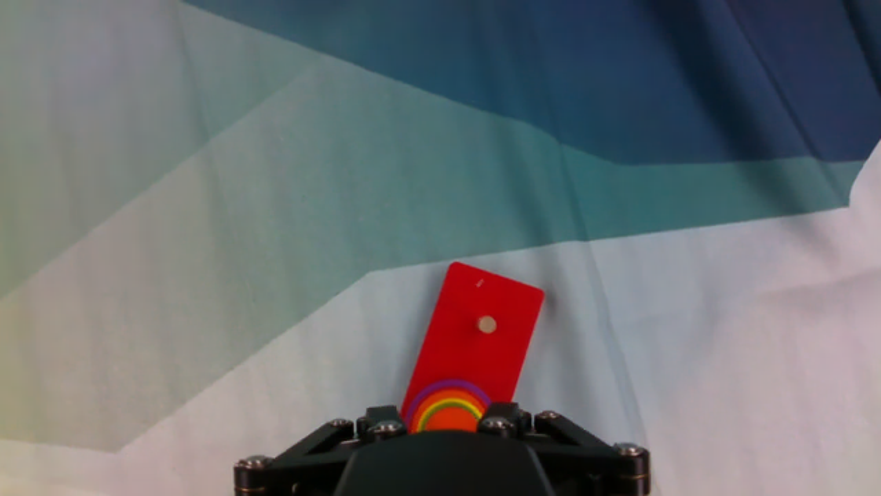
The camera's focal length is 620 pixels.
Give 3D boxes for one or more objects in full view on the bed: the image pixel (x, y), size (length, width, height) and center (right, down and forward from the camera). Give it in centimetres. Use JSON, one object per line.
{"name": "red rectangular card", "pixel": [482, 325], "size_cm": [8.8, 5.9, 6.5], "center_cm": [2.0, 5.5, 33.9]}

